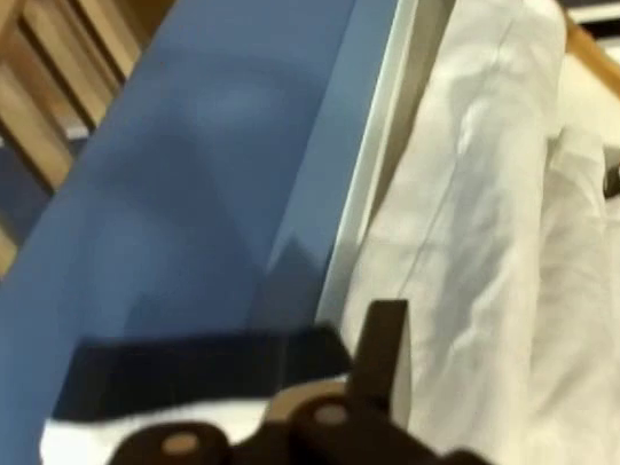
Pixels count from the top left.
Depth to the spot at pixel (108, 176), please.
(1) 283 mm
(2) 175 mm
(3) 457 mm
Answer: 3
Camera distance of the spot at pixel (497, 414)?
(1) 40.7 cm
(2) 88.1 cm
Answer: 1
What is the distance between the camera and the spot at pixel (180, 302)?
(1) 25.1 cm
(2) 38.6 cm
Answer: 2
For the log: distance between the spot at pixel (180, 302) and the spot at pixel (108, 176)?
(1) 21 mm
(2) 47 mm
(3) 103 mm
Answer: 3
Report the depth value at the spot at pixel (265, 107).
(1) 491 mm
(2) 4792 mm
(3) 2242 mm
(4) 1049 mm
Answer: 1
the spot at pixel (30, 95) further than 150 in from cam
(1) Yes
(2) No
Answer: 2
